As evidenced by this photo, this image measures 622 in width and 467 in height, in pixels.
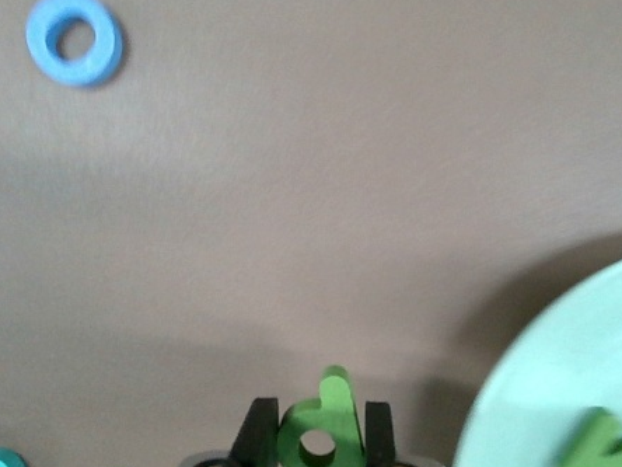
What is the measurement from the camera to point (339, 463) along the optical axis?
0.146 meters

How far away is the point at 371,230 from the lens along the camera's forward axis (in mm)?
209

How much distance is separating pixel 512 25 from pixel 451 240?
0.084 m

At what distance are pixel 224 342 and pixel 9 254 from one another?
0.091 m

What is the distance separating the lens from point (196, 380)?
217 millimetres

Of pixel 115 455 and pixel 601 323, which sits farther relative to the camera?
pixel 115 455

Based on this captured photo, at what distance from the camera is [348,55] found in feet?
0.674

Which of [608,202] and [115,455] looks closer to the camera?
[608,202]

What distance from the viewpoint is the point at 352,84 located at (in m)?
0.206

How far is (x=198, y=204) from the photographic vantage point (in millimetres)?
213

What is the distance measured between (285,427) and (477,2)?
0.165 m

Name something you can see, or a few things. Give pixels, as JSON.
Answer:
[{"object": "green letter", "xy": [320, 434]}]

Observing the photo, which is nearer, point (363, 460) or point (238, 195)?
point (363, 460)

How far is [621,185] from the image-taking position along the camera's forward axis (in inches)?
7.88

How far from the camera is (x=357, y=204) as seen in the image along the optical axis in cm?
20.8

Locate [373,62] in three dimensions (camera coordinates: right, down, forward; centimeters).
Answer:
(2.4, -6.5, 20.5)

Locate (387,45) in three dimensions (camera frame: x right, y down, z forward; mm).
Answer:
(29, -71, 204)

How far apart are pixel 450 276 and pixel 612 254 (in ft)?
0.210
